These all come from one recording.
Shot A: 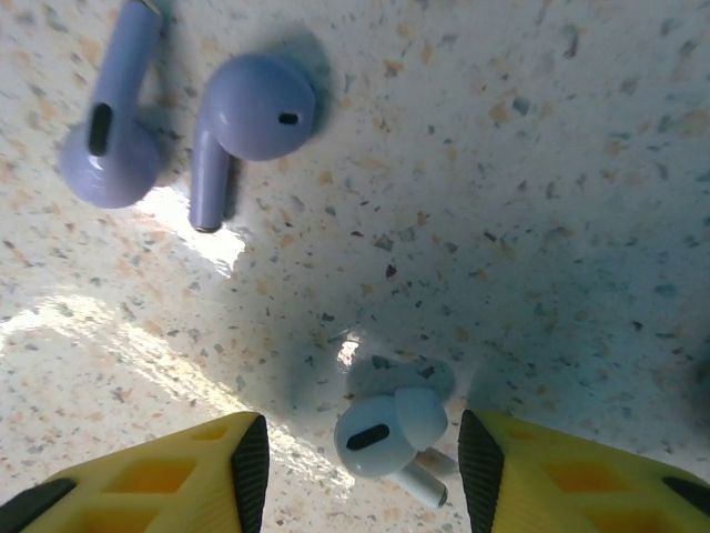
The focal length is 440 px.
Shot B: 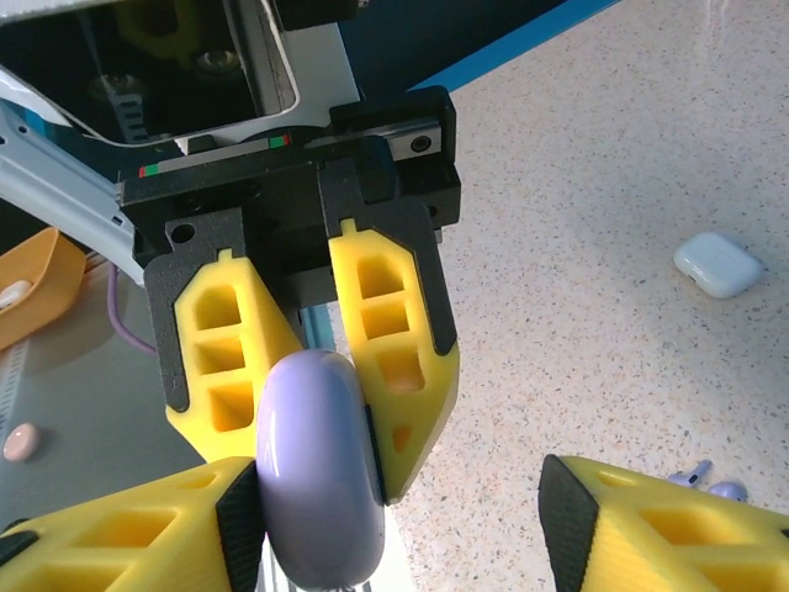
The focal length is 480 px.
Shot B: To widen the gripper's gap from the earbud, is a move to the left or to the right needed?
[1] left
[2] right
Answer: [1]
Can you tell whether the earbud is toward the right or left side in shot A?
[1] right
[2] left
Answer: [2]
